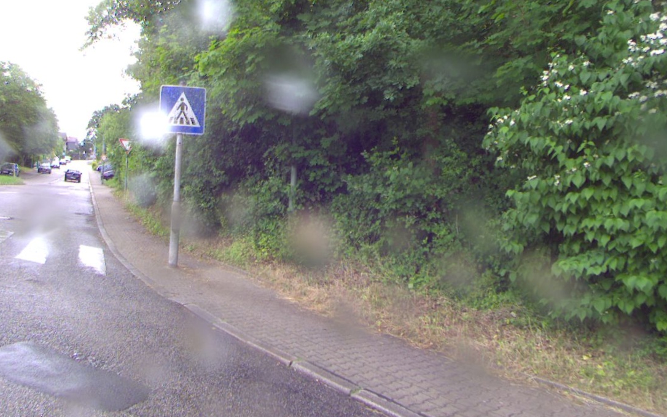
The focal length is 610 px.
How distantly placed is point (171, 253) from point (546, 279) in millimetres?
7763

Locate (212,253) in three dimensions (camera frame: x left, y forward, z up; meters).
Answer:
(2.46, 12.08, -0.88)

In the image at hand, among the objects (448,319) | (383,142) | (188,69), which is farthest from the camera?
(188,69)

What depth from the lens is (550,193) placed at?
671cm

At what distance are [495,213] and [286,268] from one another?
351cm

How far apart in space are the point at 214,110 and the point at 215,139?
2.98 ft

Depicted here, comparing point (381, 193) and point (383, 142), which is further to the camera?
point (383, 142)

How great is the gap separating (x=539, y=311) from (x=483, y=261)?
3.26ft

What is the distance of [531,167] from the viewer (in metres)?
6.96

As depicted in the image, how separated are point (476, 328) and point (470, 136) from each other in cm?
388

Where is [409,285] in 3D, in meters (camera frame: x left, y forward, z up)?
(-1.05, 8.86, -1.06)

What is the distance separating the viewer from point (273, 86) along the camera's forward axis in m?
9.69

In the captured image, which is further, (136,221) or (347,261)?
(136,221)

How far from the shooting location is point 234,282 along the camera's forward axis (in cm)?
978

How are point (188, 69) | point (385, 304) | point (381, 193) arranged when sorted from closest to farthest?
point (385, 304) → point (381, 193) → point (188, 69)

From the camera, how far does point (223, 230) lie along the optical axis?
13.2 meters

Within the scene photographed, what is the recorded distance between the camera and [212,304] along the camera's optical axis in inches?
313

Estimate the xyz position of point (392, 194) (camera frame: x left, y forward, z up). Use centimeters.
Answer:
(-81, 884, 19)

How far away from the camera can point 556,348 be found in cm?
687

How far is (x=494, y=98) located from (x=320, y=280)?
3.54 m

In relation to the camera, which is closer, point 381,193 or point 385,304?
point 385,304

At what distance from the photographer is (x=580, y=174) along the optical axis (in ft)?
20.6

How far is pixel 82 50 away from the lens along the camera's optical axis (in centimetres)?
2889
